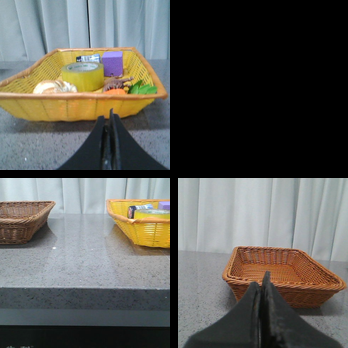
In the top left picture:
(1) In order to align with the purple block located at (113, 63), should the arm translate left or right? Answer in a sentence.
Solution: To center on the purple block located at (113, 63), the arm must translate right.
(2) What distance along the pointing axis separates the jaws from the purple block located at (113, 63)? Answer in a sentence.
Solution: In the gripper's forward direction, the gap from the tips to the purple block located at (113, 63) measures 394 mm.
